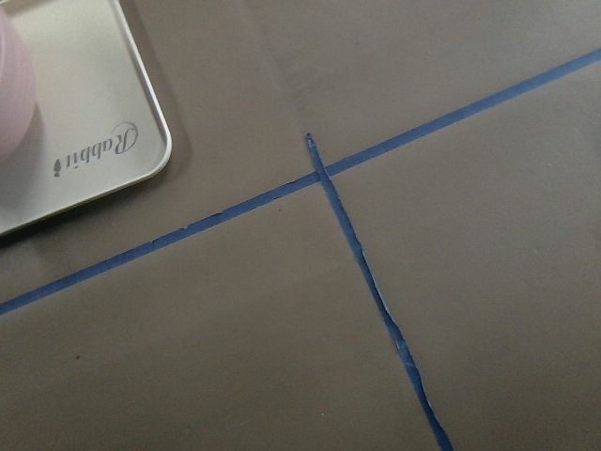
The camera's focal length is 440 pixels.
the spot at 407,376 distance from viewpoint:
37.0 cm
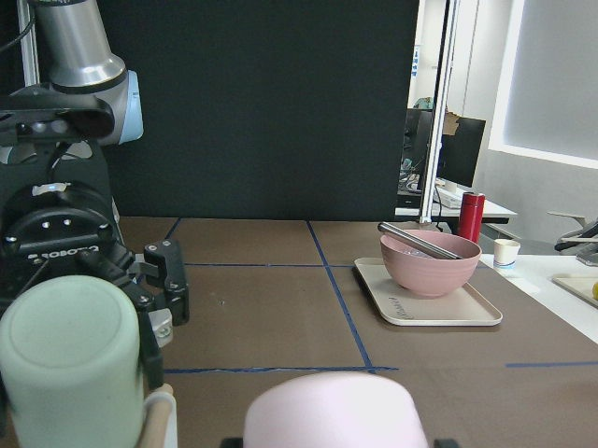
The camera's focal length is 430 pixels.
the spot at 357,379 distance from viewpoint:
13.2 cm
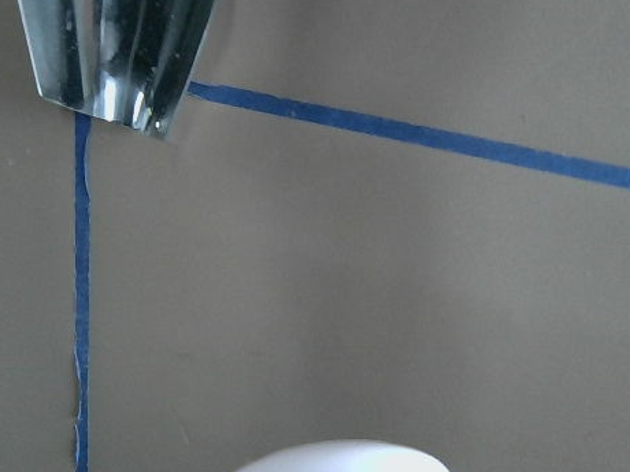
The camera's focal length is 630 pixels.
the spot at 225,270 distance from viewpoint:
36.3 cm
